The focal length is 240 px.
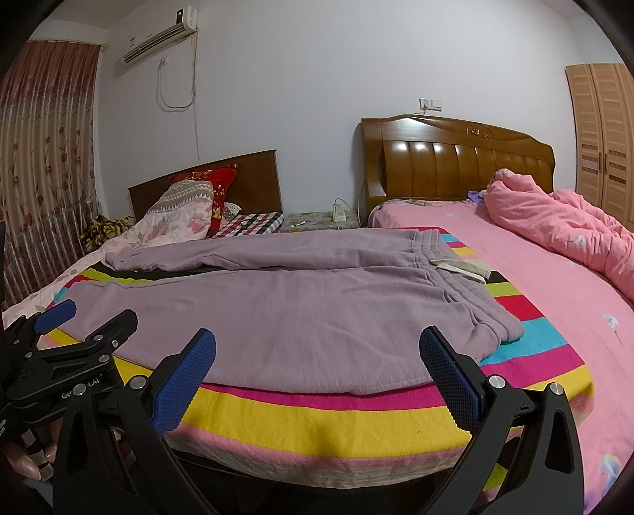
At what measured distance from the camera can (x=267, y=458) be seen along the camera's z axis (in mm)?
138

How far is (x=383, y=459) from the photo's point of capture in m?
0.130

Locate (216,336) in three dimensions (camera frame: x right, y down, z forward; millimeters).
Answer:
(-126, 91, 275)

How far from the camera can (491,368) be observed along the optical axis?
0.610 ft

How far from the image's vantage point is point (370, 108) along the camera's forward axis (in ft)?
4.580

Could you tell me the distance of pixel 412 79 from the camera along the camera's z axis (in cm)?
126.4

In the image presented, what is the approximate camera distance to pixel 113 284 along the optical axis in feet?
1.310

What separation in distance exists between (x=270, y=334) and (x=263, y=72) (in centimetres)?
180.7

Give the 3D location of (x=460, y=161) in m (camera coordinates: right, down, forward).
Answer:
(0.933, -0.664, 1.324)

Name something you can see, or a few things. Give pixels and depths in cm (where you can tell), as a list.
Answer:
- waistband (487, 312): 24.6 cm
- pink quilt (562, 229)

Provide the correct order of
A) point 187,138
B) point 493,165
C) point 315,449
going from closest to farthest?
point 315,449 < point 493,165 < point 187,138

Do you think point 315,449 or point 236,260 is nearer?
point 315,449

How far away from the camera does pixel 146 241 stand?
4.014 feet

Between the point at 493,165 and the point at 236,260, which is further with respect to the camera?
the point at 493,165

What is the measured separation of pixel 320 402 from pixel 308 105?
1713 millimetres

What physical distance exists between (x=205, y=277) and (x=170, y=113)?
1892mm

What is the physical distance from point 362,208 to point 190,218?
3.687ft

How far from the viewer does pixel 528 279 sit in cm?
47.2
